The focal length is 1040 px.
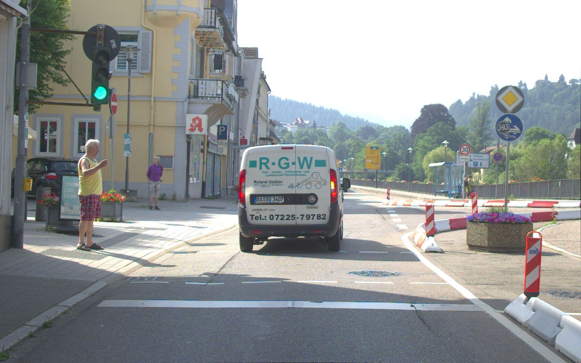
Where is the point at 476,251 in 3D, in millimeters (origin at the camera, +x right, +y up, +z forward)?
(3338, -1305, 18435)

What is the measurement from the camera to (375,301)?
37.1 feet

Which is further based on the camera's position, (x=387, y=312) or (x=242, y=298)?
(x=242, y=298)

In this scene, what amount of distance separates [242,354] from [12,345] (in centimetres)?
191

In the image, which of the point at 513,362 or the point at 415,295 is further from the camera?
the point at 415,295

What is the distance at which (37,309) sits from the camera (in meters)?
10.2

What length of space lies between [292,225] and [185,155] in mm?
24632

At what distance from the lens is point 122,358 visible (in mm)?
7995

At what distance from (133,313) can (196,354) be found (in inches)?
85.7

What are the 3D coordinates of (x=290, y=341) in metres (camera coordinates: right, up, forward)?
(0.02, -1.37, 8.75)

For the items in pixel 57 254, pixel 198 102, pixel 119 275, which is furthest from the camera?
pixel 198 102

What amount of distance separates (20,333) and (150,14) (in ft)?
111

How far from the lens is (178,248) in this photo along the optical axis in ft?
60.8

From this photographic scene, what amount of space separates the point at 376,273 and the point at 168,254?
4382mm

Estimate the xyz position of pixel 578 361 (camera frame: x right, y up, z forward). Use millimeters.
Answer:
(2250, -1418, 8056)

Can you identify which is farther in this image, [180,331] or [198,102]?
[198,102]

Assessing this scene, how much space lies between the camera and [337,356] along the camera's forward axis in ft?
26.8

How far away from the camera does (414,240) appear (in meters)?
20.7

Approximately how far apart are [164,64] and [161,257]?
84.4ft

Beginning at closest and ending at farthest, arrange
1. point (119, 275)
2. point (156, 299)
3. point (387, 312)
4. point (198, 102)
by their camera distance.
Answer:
point (387, 312), point (156, 299), point (119, 275), point (198, 102)

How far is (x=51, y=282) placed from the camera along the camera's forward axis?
12.3m

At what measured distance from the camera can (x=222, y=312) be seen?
1035cm

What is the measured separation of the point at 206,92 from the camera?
42148 millimetres
